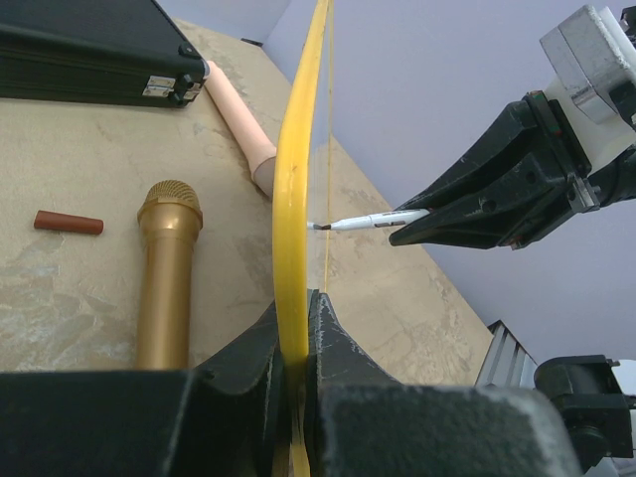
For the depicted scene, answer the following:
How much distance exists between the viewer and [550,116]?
0.738 ft

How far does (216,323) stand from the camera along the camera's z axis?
308mm

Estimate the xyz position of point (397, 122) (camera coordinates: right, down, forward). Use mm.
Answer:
(131, -215, 700)

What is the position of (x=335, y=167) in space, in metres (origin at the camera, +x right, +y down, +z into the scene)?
(0.018, -0.125, 0.654)

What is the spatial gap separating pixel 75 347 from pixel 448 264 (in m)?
0.599

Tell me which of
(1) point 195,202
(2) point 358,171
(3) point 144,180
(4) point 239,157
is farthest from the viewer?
(2) point 358,171

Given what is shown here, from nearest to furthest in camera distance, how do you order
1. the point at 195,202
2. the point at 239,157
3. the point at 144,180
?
the point at 195,202 < the point at 144,180 < the point at 239,157

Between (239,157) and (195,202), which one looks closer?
(195,202)

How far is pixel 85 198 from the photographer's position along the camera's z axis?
300 millimetres

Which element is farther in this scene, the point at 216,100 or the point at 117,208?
the point at 216,100

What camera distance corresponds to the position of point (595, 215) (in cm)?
57.4

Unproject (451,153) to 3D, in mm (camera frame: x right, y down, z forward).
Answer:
(218, -151, 662)

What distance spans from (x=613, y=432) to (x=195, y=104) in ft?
1.830

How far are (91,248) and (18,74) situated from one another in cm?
15.4

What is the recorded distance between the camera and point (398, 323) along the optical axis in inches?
19.03

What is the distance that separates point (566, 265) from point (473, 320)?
0.549 feet

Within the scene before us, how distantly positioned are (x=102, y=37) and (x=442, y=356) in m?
0.509

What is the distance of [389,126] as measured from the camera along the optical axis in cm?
70.9

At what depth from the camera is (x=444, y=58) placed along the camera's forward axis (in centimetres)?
64.1

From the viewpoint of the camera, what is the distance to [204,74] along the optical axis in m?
0.434

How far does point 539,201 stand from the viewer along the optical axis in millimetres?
228

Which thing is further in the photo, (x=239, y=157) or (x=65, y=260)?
(x=239, y=157)

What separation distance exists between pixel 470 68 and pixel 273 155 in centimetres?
39.2
